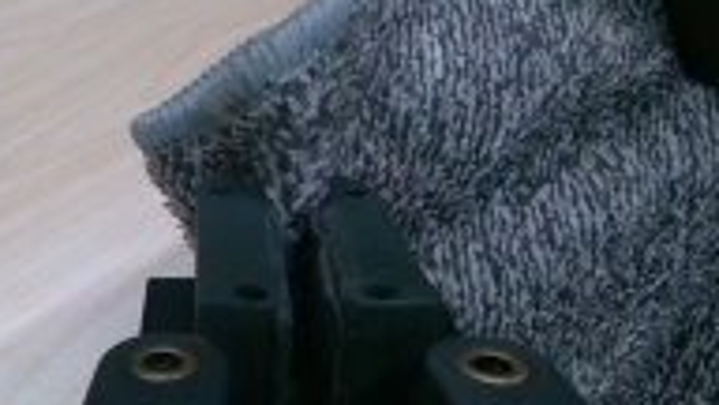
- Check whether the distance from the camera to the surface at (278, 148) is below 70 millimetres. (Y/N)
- N.
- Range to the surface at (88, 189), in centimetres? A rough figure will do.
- Close to 25 centimetres.
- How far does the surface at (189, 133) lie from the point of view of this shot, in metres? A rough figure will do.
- Looks like 0.10 metres.
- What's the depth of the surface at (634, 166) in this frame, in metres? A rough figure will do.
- 0.14 metres.
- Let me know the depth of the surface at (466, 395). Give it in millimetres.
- Its depth is about 70 millimetres.
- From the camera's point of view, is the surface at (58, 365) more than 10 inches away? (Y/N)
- N.
